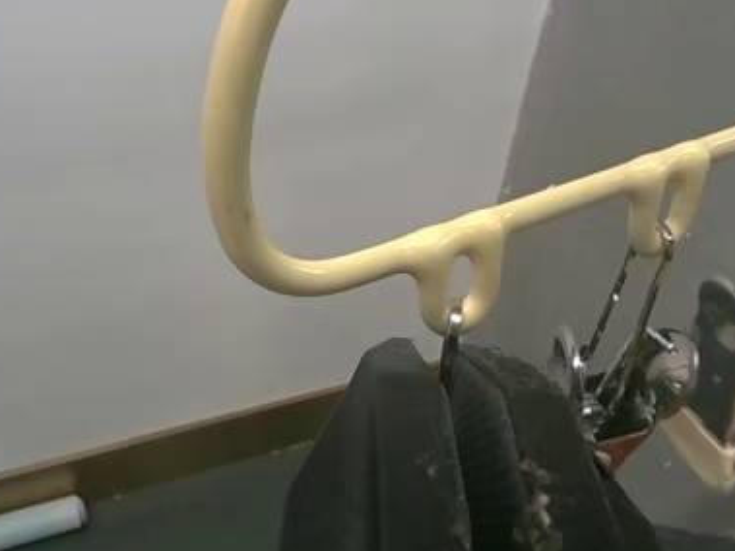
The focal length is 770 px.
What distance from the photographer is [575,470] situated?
69mm

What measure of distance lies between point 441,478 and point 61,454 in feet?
3.186

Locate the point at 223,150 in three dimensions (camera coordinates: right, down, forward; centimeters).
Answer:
(-1.5, -1.3, 8.3)

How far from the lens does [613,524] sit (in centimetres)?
6.5

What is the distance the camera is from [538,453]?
71mm

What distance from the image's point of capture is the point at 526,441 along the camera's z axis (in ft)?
0.237

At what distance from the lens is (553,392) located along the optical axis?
80 mm

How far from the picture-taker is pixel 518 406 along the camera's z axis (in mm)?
77

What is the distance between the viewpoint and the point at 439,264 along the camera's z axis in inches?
4.12

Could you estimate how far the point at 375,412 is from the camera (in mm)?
74

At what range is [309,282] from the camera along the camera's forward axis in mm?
106

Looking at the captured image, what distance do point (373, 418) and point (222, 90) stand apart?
0.037m

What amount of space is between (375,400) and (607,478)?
24mm

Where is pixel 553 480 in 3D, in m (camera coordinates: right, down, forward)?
(0.017, 0.019, 0.068)

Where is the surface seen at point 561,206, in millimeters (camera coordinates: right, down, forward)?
(30, -11, 117)
